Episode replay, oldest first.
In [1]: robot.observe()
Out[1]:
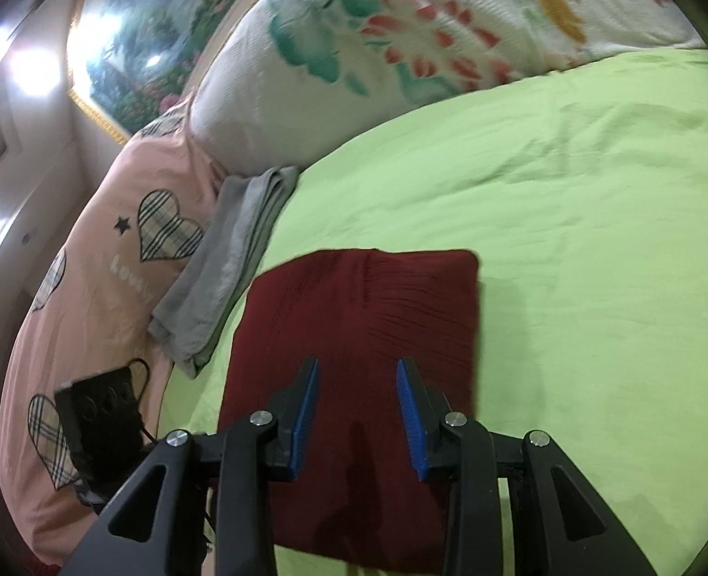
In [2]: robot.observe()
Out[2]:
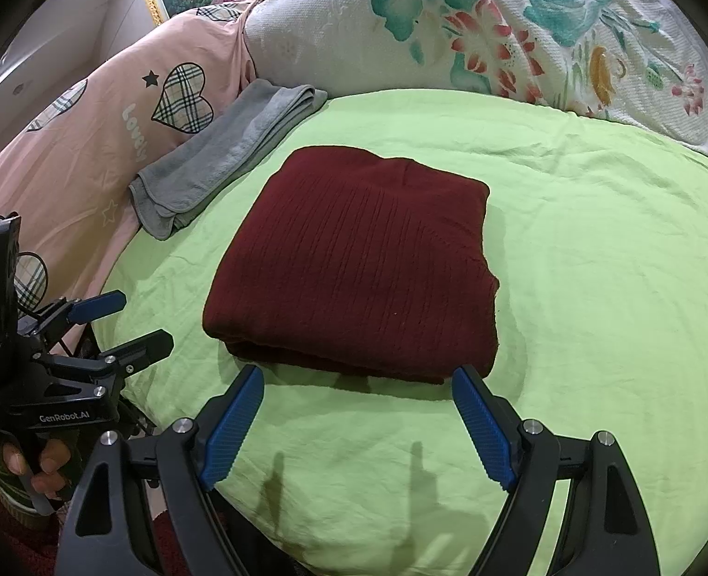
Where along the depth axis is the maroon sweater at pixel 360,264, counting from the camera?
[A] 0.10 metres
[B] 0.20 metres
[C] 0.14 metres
B
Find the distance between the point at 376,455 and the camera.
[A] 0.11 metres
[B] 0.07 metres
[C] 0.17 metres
C
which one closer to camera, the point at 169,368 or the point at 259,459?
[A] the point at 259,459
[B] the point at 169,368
A
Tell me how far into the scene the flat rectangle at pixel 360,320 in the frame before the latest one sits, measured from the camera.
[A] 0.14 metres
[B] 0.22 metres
B
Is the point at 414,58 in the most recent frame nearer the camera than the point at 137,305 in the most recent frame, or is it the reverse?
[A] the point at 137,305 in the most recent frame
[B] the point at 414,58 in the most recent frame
A
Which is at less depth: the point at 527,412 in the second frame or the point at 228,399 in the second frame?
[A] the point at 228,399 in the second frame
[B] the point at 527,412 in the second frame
A
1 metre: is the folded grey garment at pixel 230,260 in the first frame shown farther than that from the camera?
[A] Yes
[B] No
B
